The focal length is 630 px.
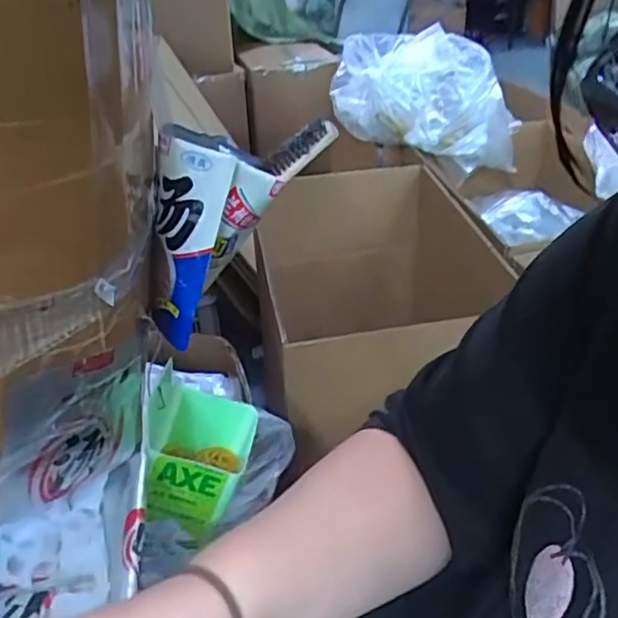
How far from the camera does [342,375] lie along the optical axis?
856 millimetres

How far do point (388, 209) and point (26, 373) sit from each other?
3.294 feet

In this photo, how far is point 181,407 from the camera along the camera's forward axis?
57.1cm

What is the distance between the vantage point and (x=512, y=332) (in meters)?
0.344

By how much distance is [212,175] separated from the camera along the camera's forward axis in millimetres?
490

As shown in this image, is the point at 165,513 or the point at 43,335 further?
the point at 165,513

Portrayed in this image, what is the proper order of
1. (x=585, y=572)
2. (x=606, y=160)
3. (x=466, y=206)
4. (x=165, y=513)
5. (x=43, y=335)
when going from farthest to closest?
(x=466, y=206), (x=606, y=160), (x=165, y=513), (x=43, y=335), (x=585, y=572)

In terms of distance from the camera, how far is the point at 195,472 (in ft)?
1.696

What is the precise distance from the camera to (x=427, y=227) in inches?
54.03

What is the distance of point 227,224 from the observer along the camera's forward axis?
502mm

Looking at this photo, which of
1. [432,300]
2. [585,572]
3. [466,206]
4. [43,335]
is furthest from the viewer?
[432,300]

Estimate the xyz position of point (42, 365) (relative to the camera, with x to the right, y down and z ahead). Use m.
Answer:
(-0.160, 0.034, 0.379)

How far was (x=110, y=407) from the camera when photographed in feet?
1.509

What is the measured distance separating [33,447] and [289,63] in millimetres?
2162

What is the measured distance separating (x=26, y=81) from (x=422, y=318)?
132.4 cm

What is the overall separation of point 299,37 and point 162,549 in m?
2.347

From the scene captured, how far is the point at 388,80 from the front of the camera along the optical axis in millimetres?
1442

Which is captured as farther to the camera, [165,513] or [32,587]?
[165,513]

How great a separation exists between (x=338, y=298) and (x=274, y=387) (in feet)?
1.817

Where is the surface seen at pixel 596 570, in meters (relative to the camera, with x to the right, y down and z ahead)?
(0.123, 0.112, 0.270)

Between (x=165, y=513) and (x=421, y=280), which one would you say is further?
(x=421, y=280)

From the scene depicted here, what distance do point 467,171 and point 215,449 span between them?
107.3 centimetres

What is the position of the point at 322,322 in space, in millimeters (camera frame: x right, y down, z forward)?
(29, 29, 1374)
